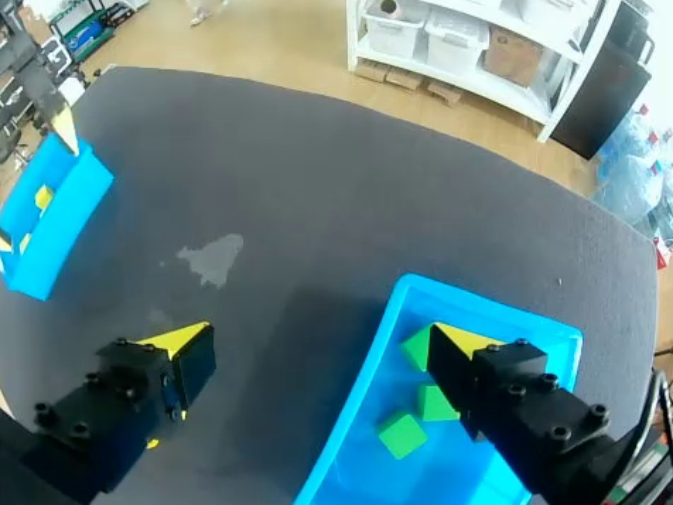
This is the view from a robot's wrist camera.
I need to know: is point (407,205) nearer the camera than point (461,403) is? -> no
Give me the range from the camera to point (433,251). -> 28.1 centimeters
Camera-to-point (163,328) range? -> 26.3 centimeters
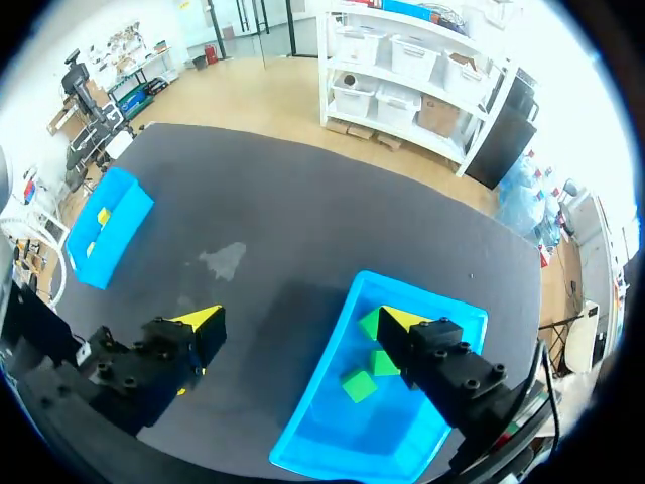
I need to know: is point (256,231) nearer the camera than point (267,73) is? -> yes
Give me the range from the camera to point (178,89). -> 227.6 centimeters
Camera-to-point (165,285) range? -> 27.2 centimeters
